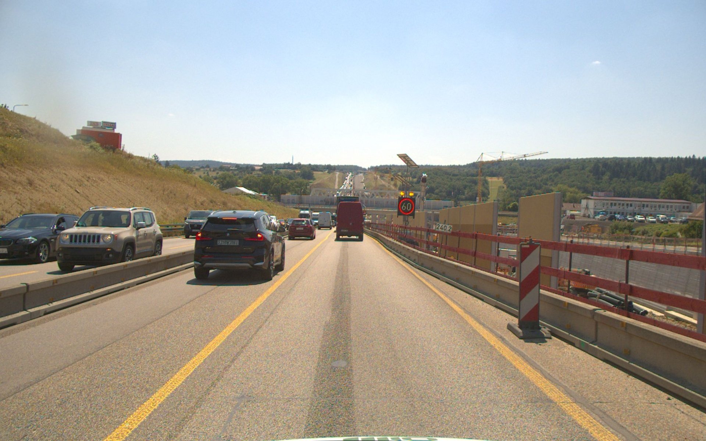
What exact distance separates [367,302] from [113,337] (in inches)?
183

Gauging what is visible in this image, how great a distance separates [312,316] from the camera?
360 inches

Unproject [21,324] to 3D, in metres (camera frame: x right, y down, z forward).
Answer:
(-4.62, 1.41, 8.14)

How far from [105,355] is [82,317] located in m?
2.69

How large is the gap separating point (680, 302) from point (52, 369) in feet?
23.5

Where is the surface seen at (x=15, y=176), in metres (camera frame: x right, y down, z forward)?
(-22.23, -2.52, 38.41)

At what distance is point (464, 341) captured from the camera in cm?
757

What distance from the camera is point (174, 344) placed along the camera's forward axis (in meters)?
7.10

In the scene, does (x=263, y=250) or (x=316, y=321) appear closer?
(x=316, y=321)

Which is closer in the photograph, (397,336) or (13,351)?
(13,351)

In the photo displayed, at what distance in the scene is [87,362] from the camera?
20.4 feet

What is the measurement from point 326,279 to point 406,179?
3342 centimetres

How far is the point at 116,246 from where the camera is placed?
16.0 meters

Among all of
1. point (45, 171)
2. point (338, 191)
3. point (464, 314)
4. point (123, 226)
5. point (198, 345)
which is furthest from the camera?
point (338, 191)

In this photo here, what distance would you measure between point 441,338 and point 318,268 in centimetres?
1069

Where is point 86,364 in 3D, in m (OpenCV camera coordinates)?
(-2.81, 1.45, 6.12)

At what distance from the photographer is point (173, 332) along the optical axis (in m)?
7.81

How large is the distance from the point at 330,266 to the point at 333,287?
5998 millimetres

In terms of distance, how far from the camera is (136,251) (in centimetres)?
1661

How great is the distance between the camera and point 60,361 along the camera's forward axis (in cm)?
620

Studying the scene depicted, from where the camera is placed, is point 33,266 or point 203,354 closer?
point 203,354

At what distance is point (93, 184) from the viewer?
50749 millimetres

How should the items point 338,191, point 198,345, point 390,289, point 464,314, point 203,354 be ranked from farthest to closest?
1. point 338,191
2. point 390,289
3. point 464,314
4. point 198,345
5. point 203,354
